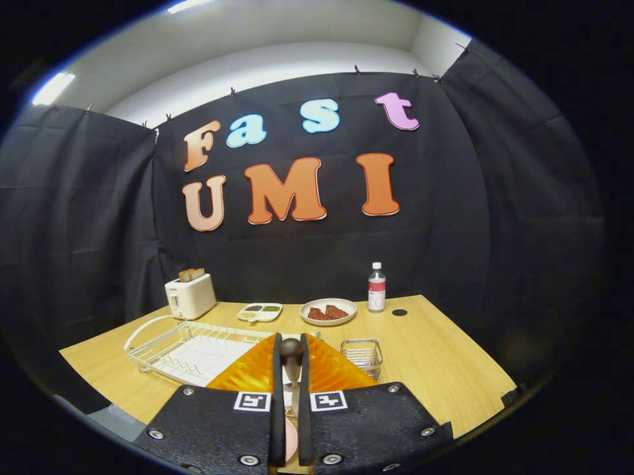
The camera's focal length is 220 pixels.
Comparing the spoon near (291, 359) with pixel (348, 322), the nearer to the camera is the spoon near (291, 359).
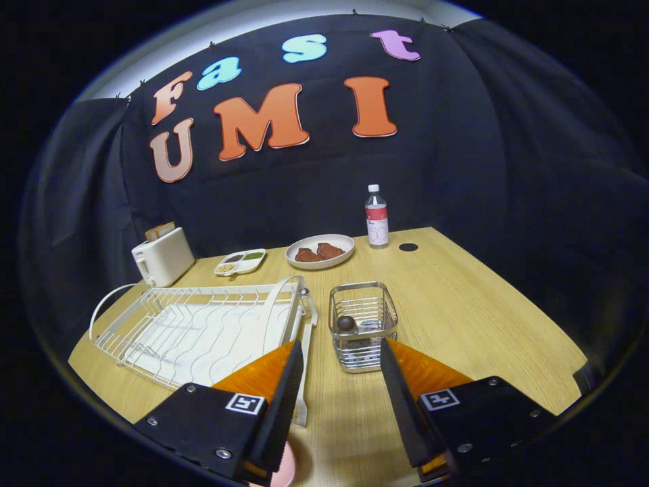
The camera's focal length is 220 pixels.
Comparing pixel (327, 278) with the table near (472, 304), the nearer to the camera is the table near (472, 304).
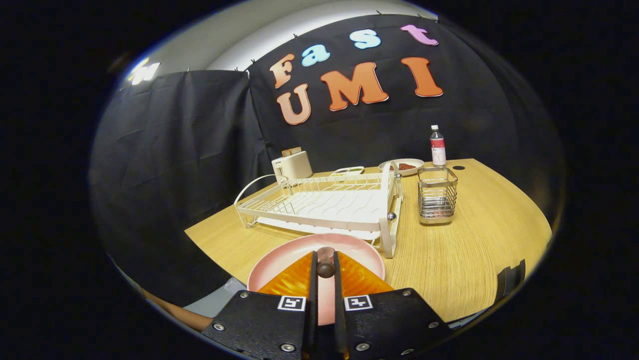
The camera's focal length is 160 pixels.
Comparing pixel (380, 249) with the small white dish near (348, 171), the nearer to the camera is pixel (380, 249).
